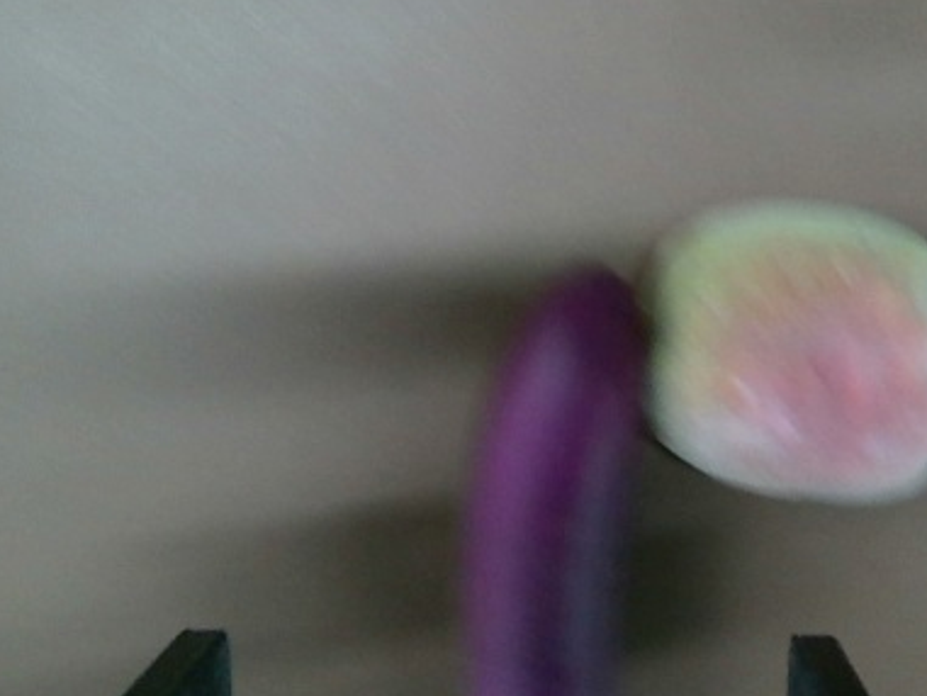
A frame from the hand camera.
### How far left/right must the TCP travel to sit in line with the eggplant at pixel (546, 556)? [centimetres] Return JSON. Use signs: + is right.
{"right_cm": 0.4}

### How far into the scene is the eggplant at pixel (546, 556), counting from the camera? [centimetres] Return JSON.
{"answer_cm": 21.8}

